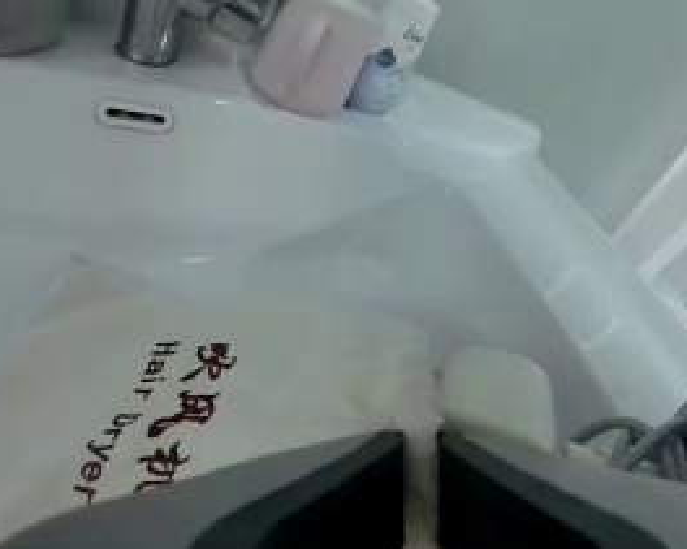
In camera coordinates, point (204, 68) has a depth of 294 millimetres.
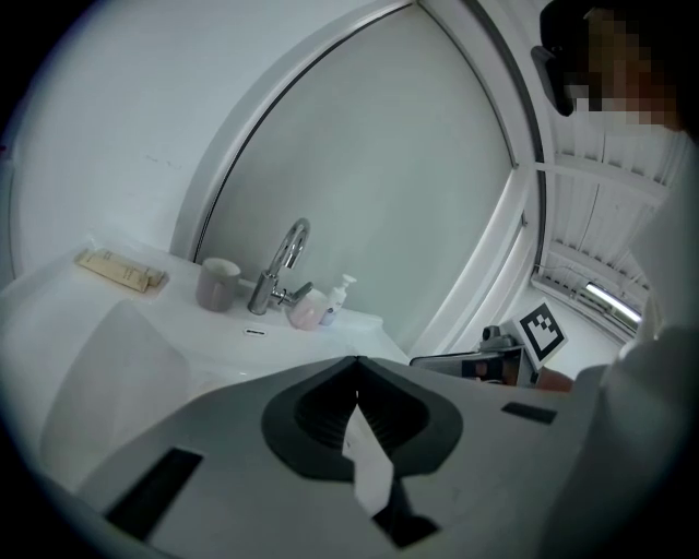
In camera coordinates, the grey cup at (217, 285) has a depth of 265 millimetres.
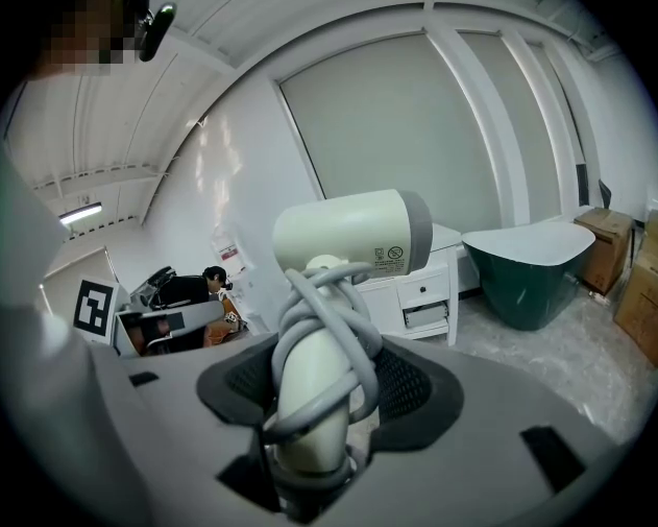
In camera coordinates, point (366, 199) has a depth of 105 millimetres.
